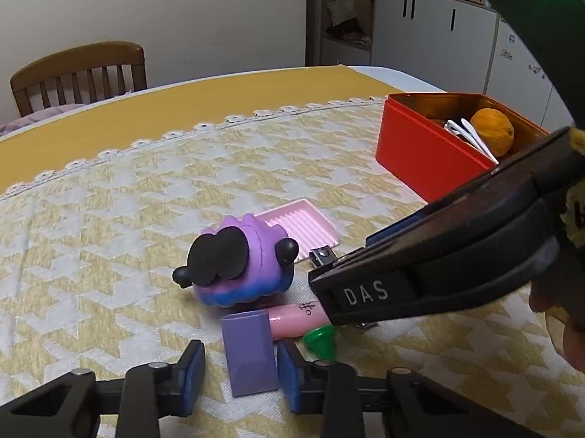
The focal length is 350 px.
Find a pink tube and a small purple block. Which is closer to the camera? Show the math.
Pink tube: pixel (293, 318), depth ≈ 16.7 cm
Small purple block: pixel (250, 355), depth ≈ 14.6 cm
Compare the depths: 14.6 < 16.7
Answer: small purple block
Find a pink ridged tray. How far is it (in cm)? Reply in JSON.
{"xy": [302, 227], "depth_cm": 23.0}
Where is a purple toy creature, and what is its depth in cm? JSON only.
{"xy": [234, 266], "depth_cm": 15.3}
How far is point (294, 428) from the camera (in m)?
0.14
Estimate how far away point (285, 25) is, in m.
1.10
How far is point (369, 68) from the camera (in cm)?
55.9
